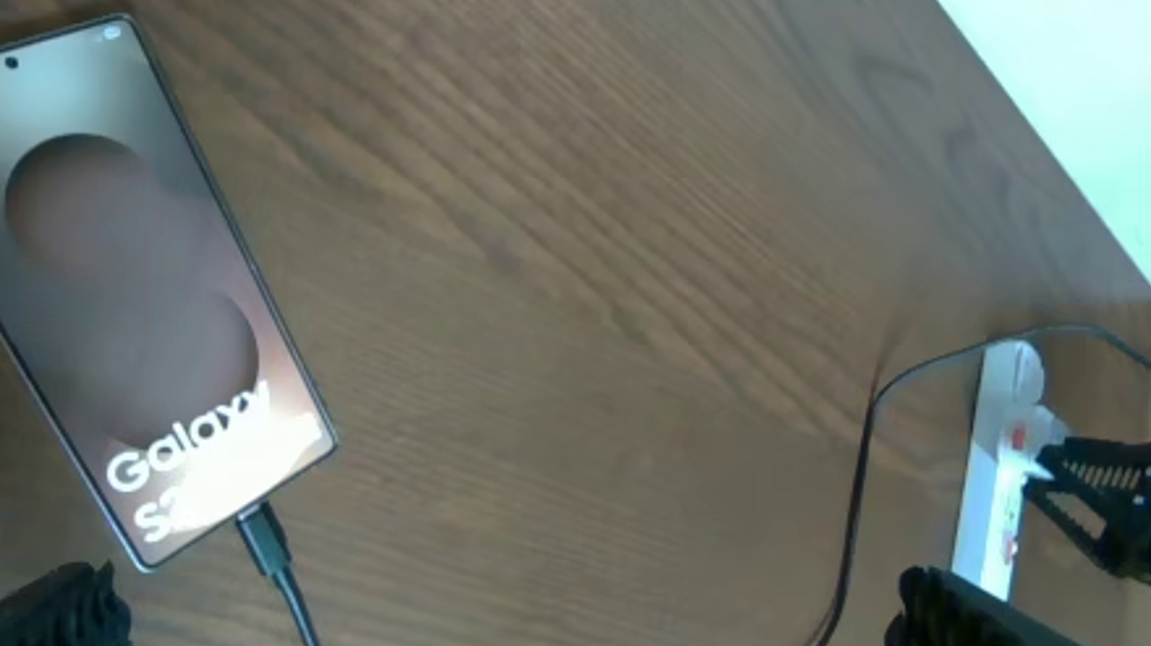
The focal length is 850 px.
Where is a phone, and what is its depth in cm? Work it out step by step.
Pixel: (35, 132)
Edge pixels: (2, 334), (223, 205)
Size in the image = √((223 − 2)² + (334 − 205)²) = 256 px
True size ≈ 7.6 cm
Depth = focal length × true size / size in the image = 850 × 7.6 / 256 = 25.2 cm
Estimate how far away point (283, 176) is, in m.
0.307
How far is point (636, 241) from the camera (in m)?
0.426
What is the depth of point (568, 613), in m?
0.397
